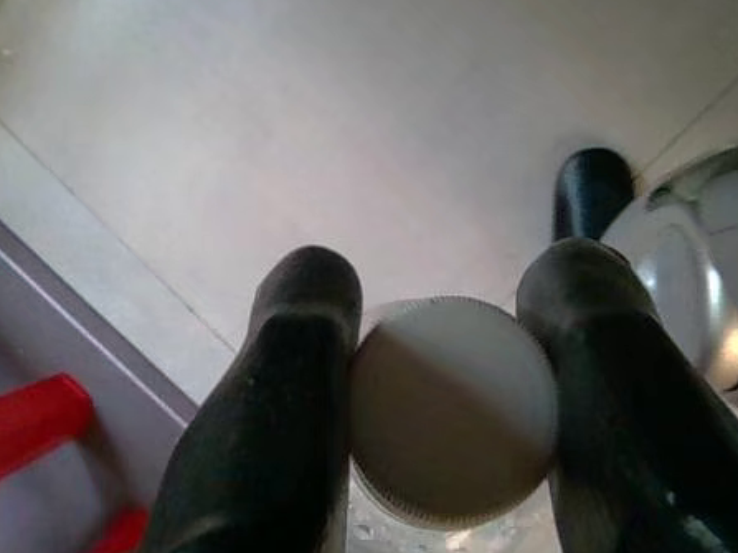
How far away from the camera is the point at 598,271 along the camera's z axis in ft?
0.29

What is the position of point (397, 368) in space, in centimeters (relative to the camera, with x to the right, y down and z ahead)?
(0.4, 1.1, 8.1)

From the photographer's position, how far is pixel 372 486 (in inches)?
3.10

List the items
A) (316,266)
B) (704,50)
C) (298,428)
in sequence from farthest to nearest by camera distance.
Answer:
(704,50), (316,266), (298,428)

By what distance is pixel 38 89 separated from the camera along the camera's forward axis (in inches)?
27.56

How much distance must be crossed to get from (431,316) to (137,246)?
26.53 inches

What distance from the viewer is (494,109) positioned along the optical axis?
0.58m

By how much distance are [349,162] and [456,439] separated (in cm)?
56.6

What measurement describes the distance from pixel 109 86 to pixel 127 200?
0.378ft

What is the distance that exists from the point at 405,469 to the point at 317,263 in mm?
31

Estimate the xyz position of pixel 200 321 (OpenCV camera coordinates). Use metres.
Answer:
(-0.173, 0.046, 0.711)

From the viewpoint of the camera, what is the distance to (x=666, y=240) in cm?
27.6

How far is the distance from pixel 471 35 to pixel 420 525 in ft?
1.81

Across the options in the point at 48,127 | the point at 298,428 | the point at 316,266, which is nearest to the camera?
the point at 298,428

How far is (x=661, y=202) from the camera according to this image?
293 mm

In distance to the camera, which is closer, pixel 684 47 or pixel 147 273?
pixel 684 47

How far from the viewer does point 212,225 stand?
68.2cm

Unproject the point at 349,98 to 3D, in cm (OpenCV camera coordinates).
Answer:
(-1.7, -16.5, 61.5)

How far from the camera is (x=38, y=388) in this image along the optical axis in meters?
0.74

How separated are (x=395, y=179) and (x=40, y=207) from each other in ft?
1.29

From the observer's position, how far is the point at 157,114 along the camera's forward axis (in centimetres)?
67.2

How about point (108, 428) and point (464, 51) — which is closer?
point (464, 51)

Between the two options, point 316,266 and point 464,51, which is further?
point 464,51
